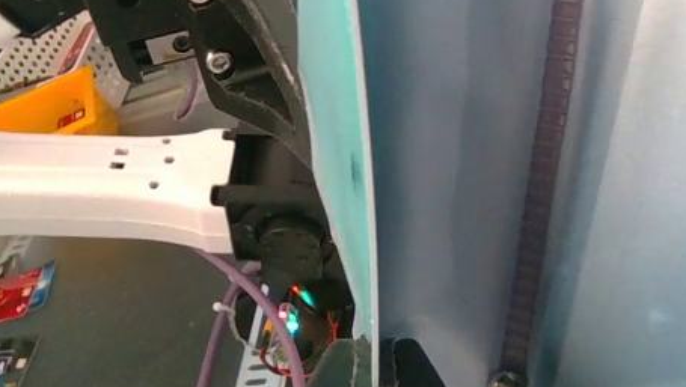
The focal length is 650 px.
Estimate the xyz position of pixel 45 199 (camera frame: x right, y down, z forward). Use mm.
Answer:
(-170, 3, 378)

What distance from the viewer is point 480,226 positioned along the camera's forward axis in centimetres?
10.1

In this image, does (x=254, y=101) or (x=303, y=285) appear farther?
(x=303, y=285)

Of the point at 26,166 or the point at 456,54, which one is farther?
the point at 26,166

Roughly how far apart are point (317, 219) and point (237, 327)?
18.2 centimetres

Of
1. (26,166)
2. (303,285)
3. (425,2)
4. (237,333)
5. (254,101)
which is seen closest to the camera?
(425,2)

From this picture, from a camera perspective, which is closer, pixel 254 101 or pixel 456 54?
pixel 456 54

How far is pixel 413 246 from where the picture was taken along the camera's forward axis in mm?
101

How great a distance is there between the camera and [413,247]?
0.10 metres

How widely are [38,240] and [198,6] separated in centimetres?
65.5

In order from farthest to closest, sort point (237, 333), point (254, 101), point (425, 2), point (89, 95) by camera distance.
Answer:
point (89, 95)
point (237, 333)
point (254, 101)
point (425, 2)

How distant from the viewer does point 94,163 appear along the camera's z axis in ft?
1.26

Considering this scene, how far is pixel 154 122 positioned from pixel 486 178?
70.9 cm

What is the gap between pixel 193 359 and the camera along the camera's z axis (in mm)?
522

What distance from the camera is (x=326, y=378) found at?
0.08 meters

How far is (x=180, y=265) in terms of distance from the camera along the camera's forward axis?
0.59 metres

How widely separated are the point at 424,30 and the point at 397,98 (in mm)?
10

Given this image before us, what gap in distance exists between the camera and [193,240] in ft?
1.29

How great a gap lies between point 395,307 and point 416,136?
0.03 m

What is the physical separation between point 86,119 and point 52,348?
23.1cm

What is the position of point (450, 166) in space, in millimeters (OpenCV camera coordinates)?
(16, -4, 97)

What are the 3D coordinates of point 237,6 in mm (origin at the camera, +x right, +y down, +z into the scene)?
(-21, -38, 129)

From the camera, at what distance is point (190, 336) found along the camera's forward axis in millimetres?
537
